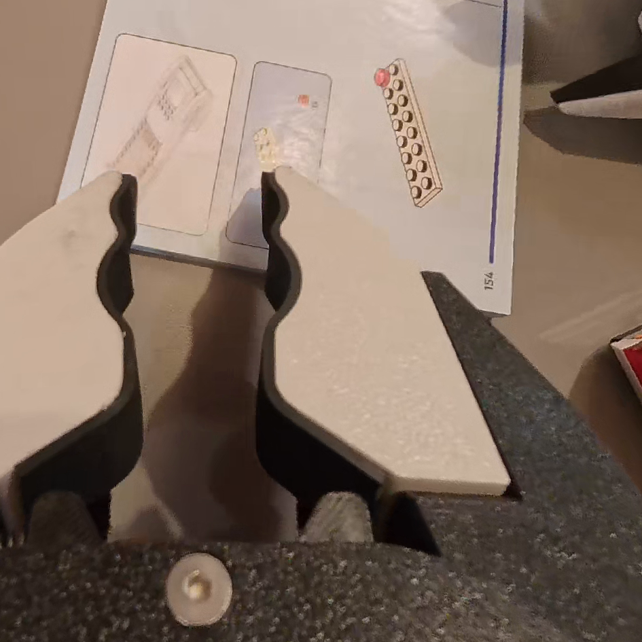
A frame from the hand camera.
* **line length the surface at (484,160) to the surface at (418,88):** 2.9 cm
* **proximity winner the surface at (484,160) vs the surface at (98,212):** the surface at (98,212)
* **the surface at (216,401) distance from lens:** 14.6 cm
